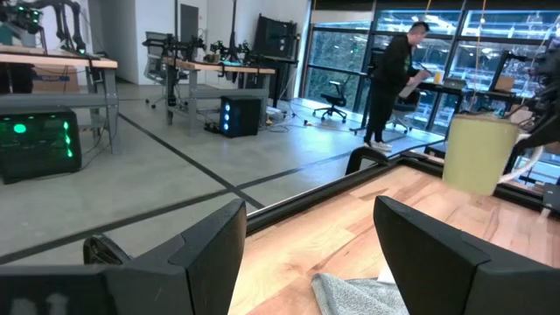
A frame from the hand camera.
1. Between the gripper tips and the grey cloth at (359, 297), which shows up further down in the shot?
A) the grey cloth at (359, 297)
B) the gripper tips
A
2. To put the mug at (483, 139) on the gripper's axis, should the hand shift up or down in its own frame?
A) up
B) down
B
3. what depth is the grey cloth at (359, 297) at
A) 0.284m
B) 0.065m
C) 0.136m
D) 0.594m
A
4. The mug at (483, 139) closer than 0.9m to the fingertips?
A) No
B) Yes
B
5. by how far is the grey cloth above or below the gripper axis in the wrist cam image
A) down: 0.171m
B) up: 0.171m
A
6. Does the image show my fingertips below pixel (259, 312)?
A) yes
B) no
B
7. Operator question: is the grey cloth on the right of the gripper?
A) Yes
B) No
A
